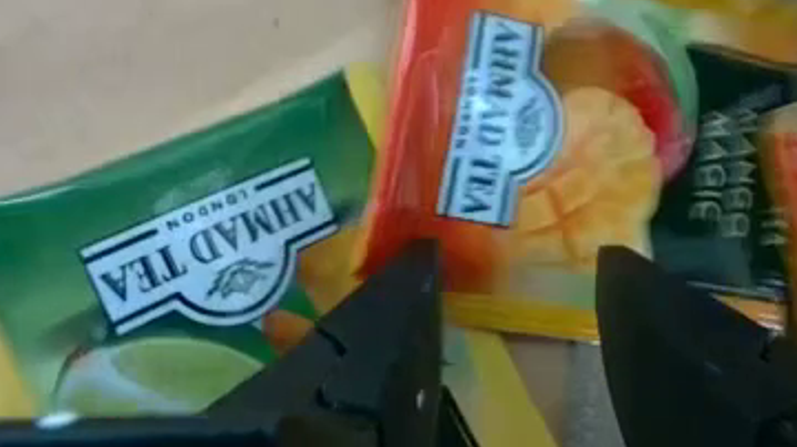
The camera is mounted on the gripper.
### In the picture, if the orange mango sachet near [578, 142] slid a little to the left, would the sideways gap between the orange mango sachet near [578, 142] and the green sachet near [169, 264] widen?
No

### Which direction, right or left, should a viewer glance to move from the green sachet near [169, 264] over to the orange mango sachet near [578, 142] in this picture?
Right

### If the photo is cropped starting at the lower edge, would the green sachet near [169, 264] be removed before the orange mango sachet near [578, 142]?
Yes

